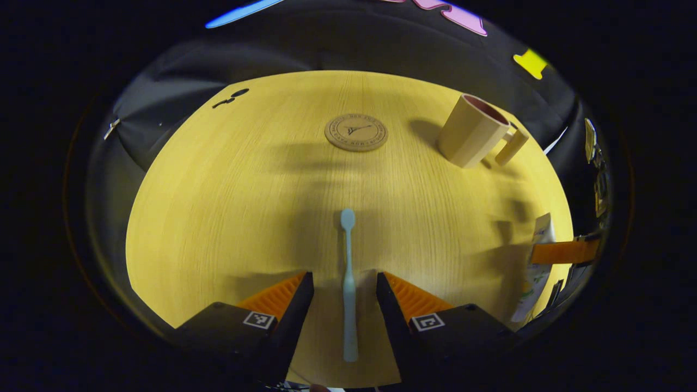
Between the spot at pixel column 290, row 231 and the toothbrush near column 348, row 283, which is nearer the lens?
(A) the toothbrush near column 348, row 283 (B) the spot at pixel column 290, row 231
(A)
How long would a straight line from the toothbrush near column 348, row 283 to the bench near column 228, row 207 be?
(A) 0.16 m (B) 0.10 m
(A)
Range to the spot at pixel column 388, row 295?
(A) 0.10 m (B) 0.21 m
(A)
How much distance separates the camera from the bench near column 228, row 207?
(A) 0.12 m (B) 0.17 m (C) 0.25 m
(B)
